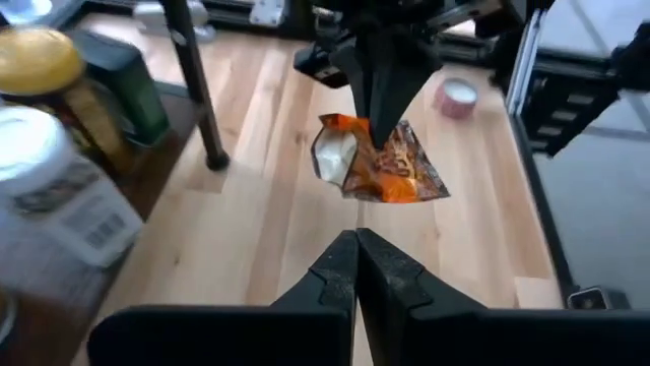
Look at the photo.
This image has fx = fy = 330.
Say how much deeper the point at (x=587, y=175) sits than the point at (x=221, y=44).
(A) 554mm
(B) 1004mm
B
whats closer to the camera the point at (x=394, y=282) or the point at (x=494, y=223)
(A) the point at (x=494, y=223)
(B) the point at (x=394, y=282)
B
Where along the depth axis is the point at (x=307, y=296), counting from the camera?
(A) 63mm
(B) 91mm
(C) 133mm
(D) 194mm
A
Say whether the point at (x=545, y=115) sits closer to the lens than the point at (x=180, y=106) does.
(A) Yes
(B) No
B
If you measured straight from the point at (x=587, y=175) to the point at (x=494, y=223) with a ruler, what would you get?
(A) 837mm
(B) 1549mm
B
Distance from the point at (x=545, y=115) to the point at (x=180, y=106)?
(A) 665mm
(B) 1075mm
A
